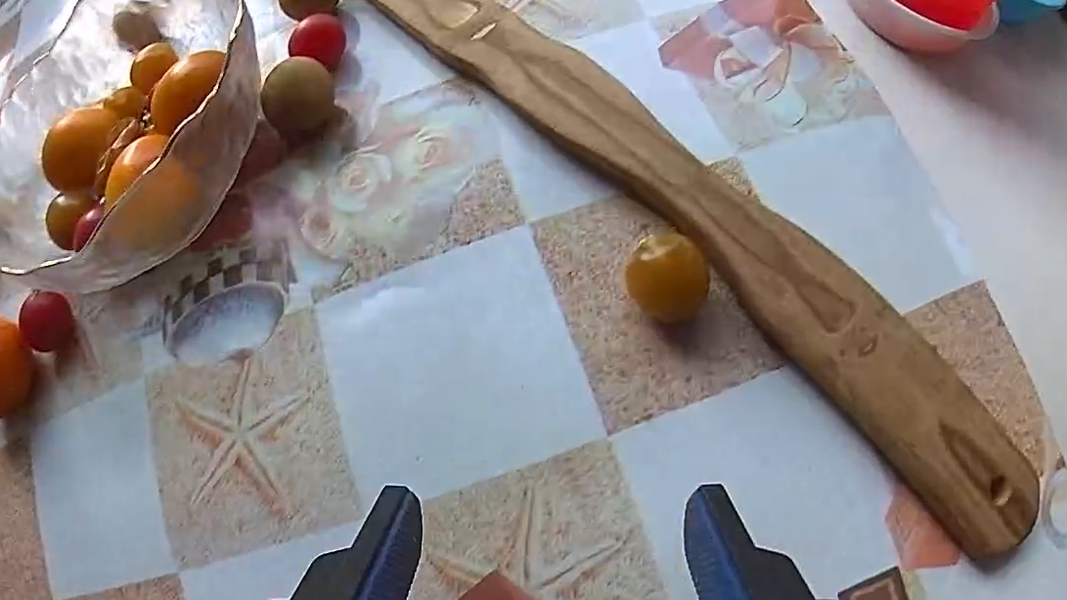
[request] In the camera view, does sliding the yellow tomato at <665, 275> toward the red tomato at <316, 42> mean moving it left or right?
[reply] Left
[request] If tape were laid horizontally from the left edge of the picture, which would it reach only using more tape, the red tomato at <316, 42> or the yellow tomato at <665, 275>?
[reply] The yellow tomato
